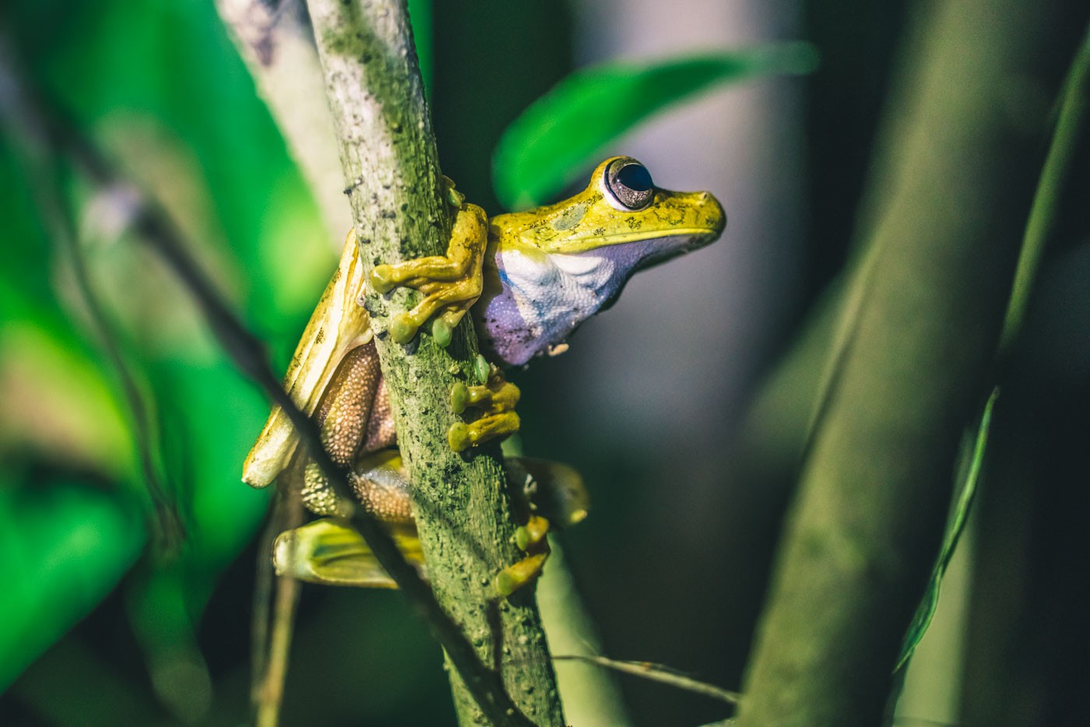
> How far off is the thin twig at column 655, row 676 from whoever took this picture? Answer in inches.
Approximately 5.3 inches
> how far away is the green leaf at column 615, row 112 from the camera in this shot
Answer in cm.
Approximately 12.4 centimetres
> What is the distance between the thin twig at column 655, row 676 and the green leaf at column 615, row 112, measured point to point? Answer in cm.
Approximately 8.2 centimetres
